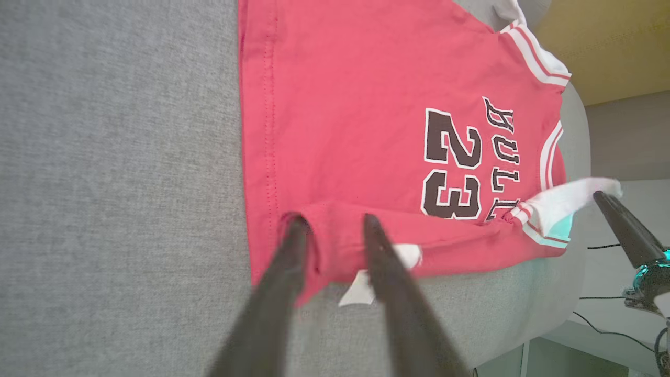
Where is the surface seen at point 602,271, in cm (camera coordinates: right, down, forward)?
(87.8, 23.7, 79.2)

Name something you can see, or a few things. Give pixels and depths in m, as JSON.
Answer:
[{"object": "garment", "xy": [366, 103], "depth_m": 0.172}]

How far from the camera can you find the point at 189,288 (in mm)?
128

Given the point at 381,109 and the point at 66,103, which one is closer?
the point at 66,103

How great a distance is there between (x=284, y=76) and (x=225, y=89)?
0.109ft

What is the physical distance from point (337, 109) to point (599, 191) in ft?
1.089

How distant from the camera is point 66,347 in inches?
4.15

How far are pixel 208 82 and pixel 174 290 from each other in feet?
0.348

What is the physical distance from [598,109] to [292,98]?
3.206ft

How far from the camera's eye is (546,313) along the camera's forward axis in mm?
398

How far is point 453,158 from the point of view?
0.222 metres

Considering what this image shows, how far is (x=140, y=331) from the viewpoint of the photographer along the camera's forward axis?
119mm

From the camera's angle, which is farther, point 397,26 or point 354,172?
point 397,26

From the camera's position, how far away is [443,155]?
0.704ft

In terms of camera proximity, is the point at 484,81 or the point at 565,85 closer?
the point at 484,81

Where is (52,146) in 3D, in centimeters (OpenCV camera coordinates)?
(-11.7, -2.2, 9.9)

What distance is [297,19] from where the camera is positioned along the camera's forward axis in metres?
0.147

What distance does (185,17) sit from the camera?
0.122 metres
